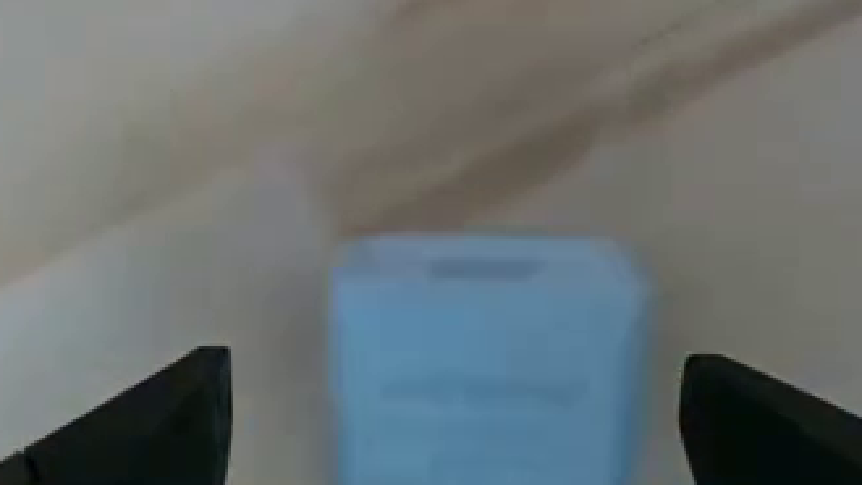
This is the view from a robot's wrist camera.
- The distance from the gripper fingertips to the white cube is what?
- 1.6 centimeters.
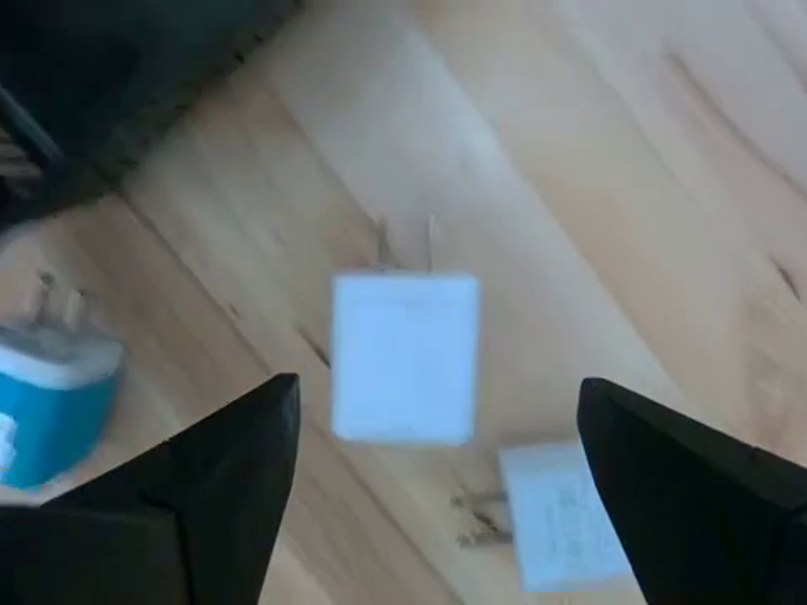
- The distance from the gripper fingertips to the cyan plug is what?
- 11.0 centimeters.
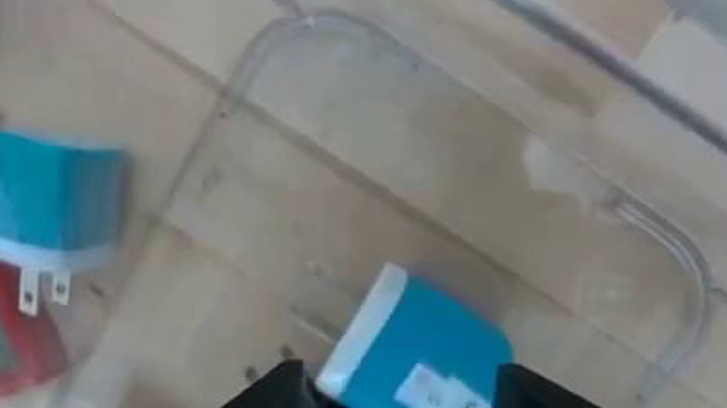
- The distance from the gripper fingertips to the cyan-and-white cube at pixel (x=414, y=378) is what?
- 2.6 centimeters.
